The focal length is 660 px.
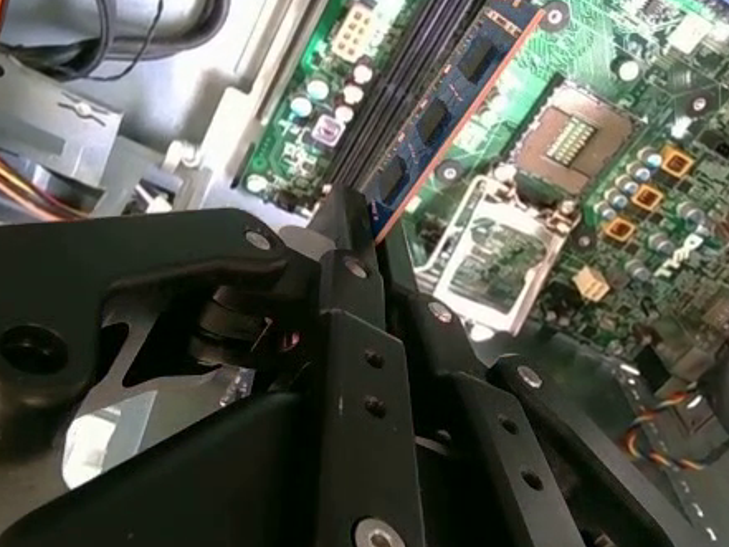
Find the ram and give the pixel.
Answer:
(458, 96)

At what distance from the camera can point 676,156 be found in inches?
11.07

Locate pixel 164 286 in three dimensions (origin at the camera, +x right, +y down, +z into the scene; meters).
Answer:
(-0.028, 0.002, 0.091)

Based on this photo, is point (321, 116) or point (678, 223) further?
point (678, 223)

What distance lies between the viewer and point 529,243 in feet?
1.014

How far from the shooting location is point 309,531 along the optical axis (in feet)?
0.207

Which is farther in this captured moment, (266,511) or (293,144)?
(293,144)

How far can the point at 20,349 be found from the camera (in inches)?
2.73

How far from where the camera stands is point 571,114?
0.273 m

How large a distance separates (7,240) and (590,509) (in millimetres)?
89

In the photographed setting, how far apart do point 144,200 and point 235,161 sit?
0.052 meters

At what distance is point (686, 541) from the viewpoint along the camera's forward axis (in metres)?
0.091

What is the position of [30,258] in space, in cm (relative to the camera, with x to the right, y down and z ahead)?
(-4.1, -0.2, 7.8)

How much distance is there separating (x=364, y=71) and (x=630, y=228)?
0.142 metres

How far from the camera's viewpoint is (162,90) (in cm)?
27.3

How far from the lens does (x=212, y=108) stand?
27.9 cm

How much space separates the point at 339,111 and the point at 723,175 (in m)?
0.174

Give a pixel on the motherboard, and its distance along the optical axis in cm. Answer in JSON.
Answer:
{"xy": [663, 99], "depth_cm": 27.3}

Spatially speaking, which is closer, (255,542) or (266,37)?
(255,542)
